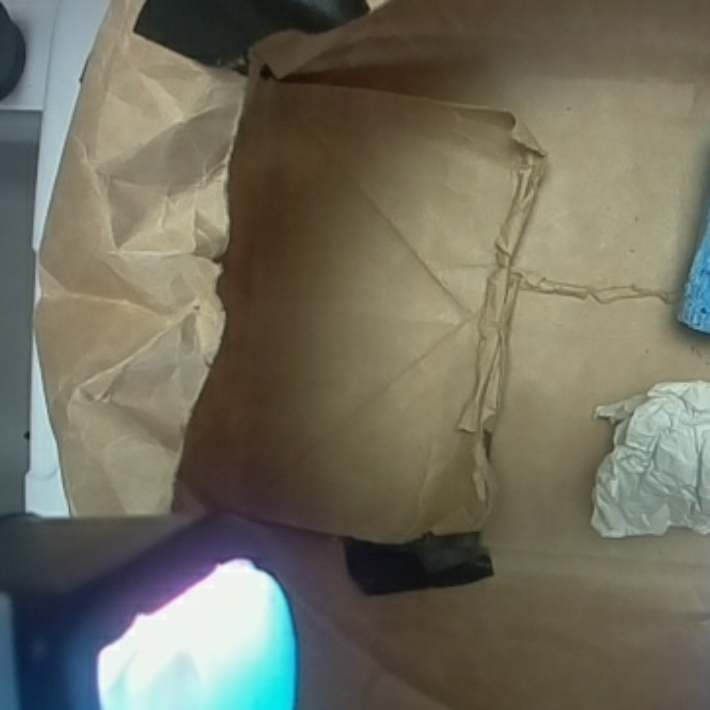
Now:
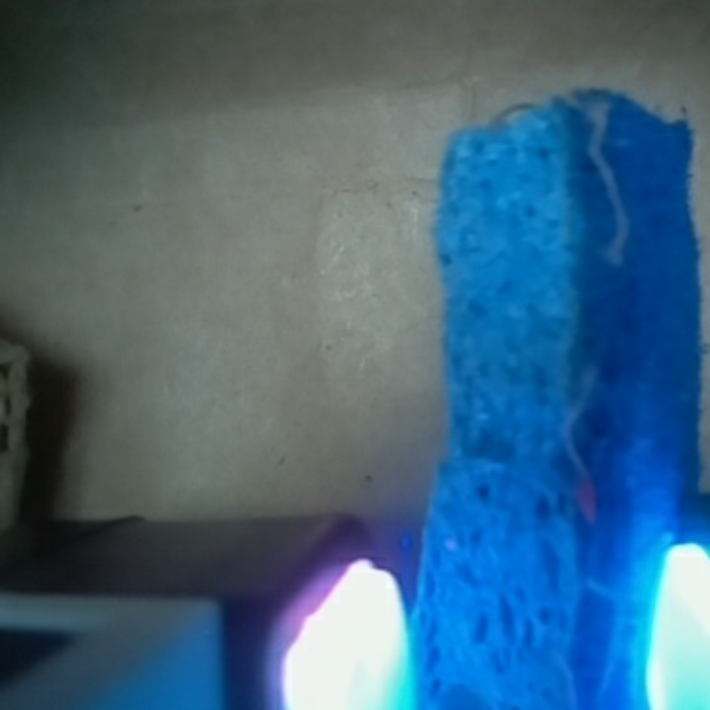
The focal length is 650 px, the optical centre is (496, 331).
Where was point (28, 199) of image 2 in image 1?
[531, 100]
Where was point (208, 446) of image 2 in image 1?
[586, 203]
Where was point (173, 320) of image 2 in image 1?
[580, 155]
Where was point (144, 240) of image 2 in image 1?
[573, 124]
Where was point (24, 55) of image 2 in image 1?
[543, 46]
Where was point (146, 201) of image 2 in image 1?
[576, 109]
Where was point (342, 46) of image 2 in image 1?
[660, 63]
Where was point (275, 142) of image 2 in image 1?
[627, 95]
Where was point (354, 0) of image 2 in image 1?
[669, 49]
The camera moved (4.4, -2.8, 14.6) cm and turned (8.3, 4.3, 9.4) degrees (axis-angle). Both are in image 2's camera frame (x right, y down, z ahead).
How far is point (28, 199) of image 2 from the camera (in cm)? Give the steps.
Same point in image 1: (531, 100)
Lens distortion: too large to triangulate
Depth by eye ≈ 7.8 cm
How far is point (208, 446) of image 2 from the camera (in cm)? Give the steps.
Same point in image 1: (586, 203)
Lens distortion: small
With the camera's turn undone = (586, 203) rotated by (-8.3, -4.3, -9.4) degrees = (522, 290)
Shift in x = 522 − 208 = 314 px
Pixels from centre = 522 − 496 = 26 px
Depth = (focal length × move right − pixels from centre × move ahead) ÷ shift = (650 × 4.4 − 26 × 14.6) ÷ 314 = (2860 − 379.6) ÷ 314 = 2480.4 ÷ 314 = 7.9 cm
